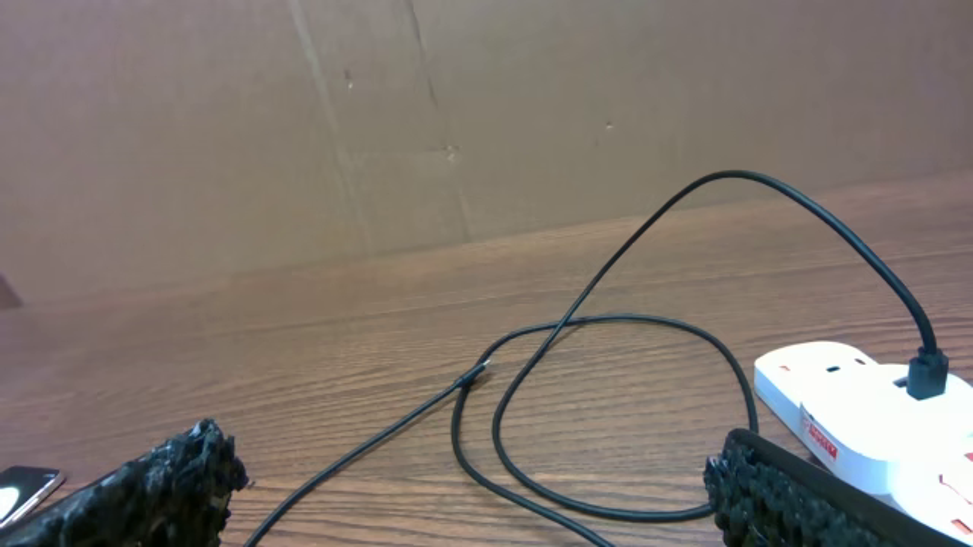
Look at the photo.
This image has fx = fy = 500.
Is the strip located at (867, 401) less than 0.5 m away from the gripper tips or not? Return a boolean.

true

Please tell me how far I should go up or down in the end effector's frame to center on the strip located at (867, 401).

0.079 m down

